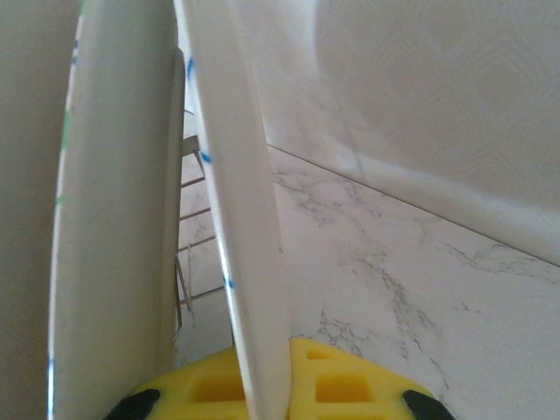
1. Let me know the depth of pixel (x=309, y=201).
approximately 361 millimeters
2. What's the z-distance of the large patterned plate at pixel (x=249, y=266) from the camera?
approximately 57 millimeters
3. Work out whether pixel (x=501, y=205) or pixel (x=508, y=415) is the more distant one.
pixel (x=501, y=205)
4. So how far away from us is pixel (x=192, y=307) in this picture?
approximately 302 millimeters
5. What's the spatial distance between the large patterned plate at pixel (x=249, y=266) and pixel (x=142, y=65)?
approximately 47 millimeters
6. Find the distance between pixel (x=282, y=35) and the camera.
approximately 312 millimeters
